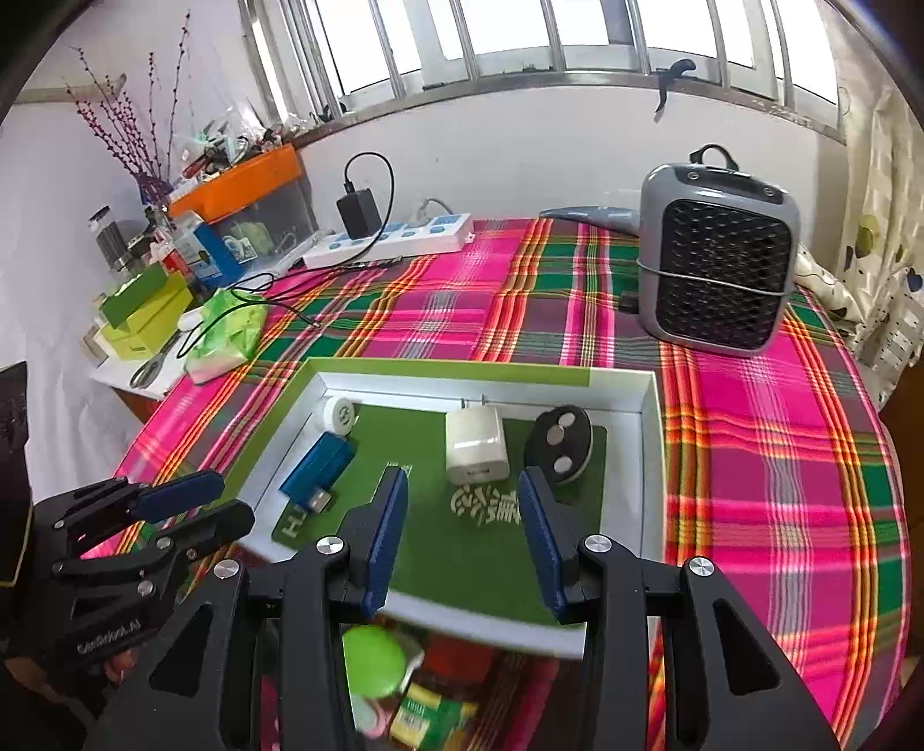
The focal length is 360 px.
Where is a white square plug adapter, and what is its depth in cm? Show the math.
Location: (477, 448)
Endpoints: (469, 406), (479, 484)
Size in pixels = sqrt((479 - 469)^2 + (484 - 406)^2) = 79 px
Real size: about 4.4 cm
Distance = focal length * real size / size in pixels = 360 * 4.4 / 79 = 20.1 cm
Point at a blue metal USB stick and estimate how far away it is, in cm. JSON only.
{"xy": [318, 462], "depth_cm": 20.4}
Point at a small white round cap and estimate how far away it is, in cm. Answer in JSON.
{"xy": [339, 416], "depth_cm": 22.6}
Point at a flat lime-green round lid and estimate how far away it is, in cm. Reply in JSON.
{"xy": [374, 662], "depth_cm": 10.9}
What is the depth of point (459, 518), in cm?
17.8
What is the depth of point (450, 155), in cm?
51.7
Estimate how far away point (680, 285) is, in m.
0.192
